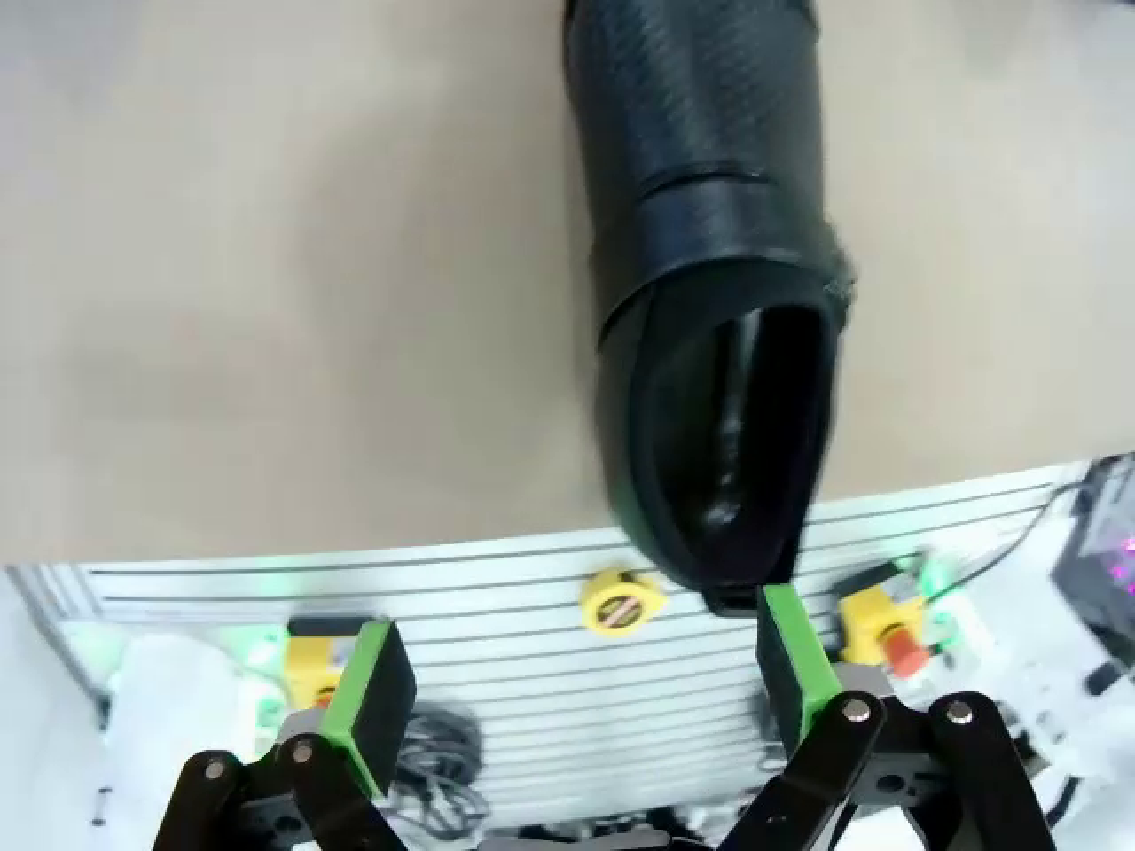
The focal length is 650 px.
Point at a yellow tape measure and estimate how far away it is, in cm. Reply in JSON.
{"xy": [621, 601], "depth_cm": 49.8}
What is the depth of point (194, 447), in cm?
24.3
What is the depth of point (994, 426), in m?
0.313
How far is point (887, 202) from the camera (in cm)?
23.7
